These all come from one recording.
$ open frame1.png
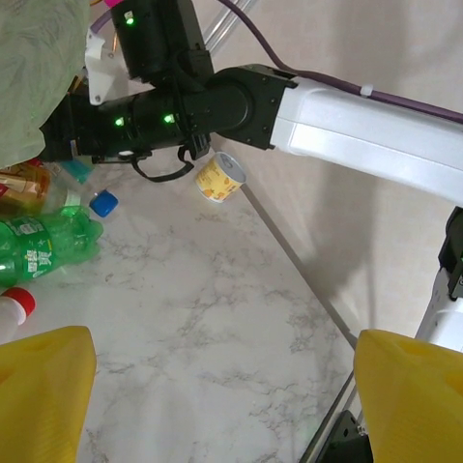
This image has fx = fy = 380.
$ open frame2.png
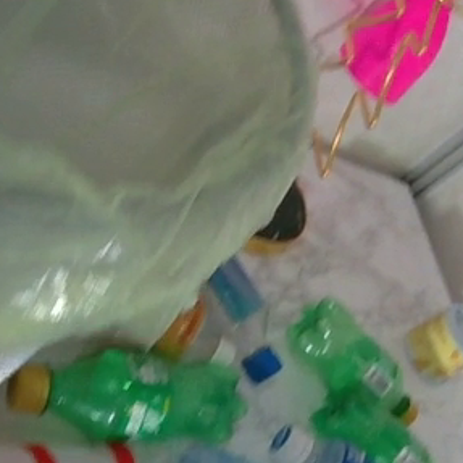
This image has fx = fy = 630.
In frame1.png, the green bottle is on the left.
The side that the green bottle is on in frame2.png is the left.
